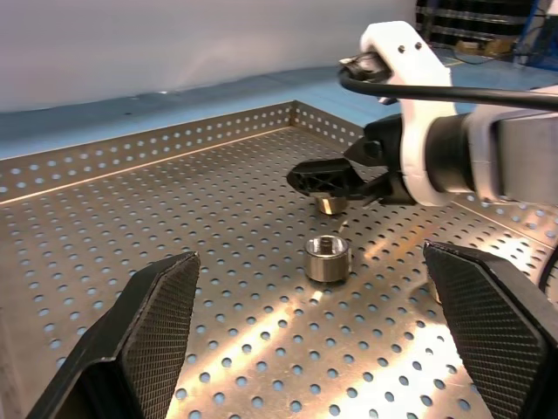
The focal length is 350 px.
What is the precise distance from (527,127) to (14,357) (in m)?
0.31

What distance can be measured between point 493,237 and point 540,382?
0.993 ft

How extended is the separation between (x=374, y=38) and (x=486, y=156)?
0.320 feet

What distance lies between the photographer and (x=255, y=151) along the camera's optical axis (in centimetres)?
45.6

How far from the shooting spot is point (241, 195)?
371 millimetres

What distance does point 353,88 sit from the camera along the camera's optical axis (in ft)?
0.63

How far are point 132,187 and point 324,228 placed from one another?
0.693ft

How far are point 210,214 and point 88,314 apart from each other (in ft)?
0.46

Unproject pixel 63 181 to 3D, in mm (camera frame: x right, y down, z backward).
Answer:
(-234, -33, -368)

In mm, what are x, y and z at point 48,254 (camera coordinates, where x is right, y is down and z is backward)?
(-193, 35, -283)

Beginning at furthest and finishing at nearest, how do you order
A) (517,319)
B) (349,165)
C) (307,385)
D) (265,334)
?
1. (349,165)
2. (265,334)
3. (307,385)
4. (517,319)

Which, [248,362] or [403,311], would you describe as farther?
[403,311]

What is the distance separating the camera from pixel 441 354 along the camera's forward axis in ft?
0.73

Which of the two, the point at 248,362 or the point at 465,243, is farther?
the point at 465,243

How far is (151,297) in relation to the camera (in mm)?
73

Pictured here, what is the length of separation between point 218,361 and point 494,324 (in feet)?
0.58

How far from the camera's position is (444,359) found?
221 mm

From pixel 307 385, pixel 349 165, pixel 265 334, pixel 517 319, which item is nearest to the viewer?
pixel 517 319

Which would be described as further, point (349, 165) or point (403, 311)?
point (349, 165)

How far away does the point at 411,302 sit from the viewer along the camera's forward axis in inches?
10.18

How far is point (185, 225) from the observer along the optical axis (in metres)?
0.33

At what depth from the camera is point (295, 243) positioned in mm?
307

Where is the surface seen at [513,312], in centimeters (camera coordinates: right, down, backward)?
(4.4, 2.0, -6.7)
